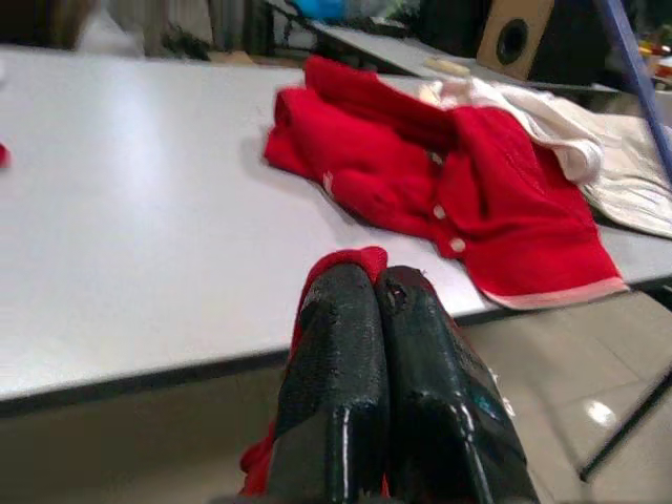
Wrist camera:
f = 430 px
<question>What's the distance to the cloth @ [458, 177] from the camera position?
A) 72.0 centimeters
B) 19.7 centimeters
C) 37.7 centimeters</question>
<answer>C</answer>
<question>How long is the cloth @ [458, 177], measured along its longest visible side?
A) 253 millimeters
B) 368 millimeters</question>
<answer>B</answer>
